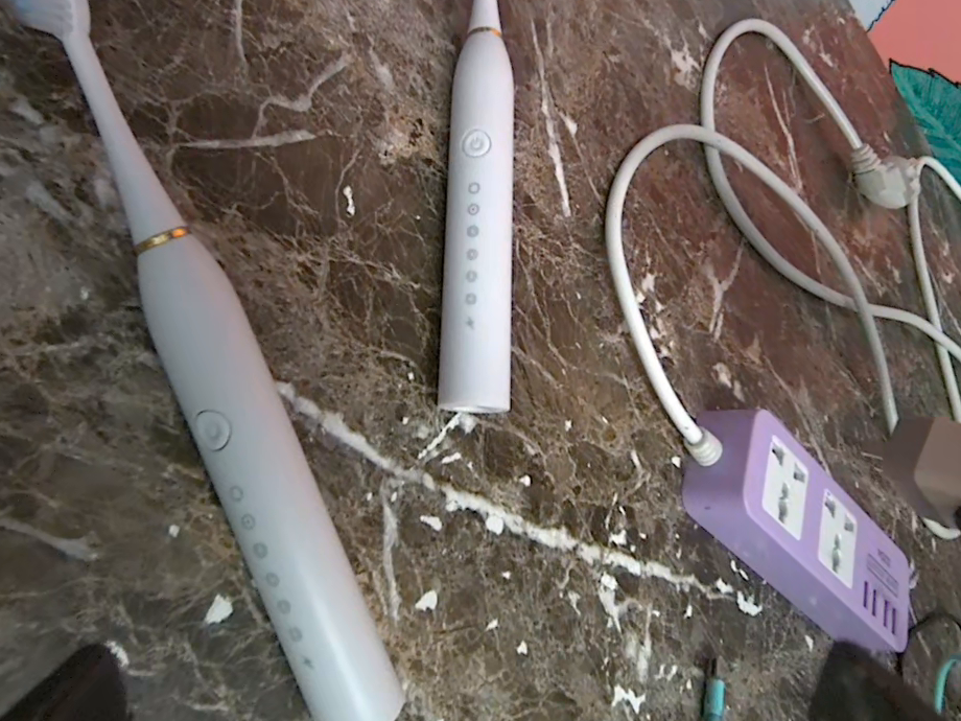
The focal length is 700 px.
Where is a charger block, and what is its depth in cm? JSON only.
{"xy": [770, 502], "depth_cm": 30.8}
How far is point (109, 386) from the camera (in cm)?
18.2
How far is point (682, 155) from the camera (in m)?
0.37
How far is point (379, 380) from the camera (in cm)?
23.2
